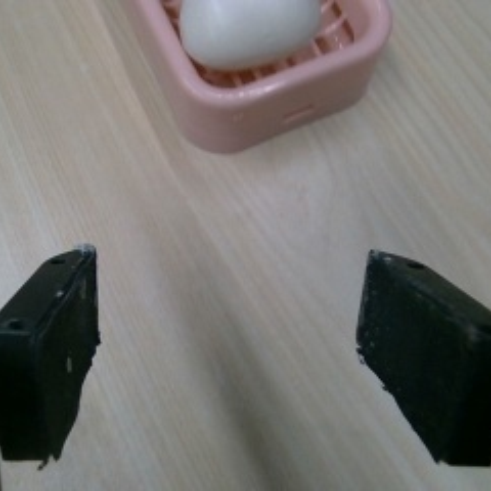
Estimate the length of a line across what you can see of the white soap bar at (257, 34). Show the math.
Actual span: about 4.8 cm
Opposite edges: (181, 34), (316, 34)
Span in the image = 316 - 181 = 135 px
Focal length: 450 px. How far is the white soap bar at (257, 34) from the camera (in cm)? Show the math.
Distance from the camera = focal length * actual span / span in the image = 450 * 4.8 / 135 = 16.0 cm
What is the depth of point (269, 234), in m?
0.177
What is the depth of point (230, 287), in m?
0.172
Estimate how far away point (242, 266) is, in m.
0.174
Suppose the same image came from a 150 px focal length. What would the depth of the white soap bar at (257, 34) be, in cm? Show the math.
Distance from the camera = focal length * actual span / span in the image = 150 * 4.8 / 135 = 5.3 cm
